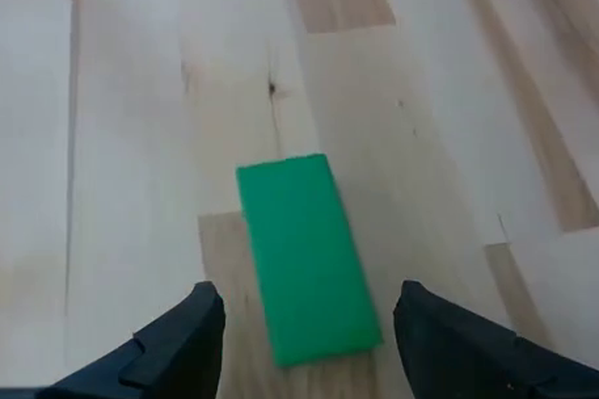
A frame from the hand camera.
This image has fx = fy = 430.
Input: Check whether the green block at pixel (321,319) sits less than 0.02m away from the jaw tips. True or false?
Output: True
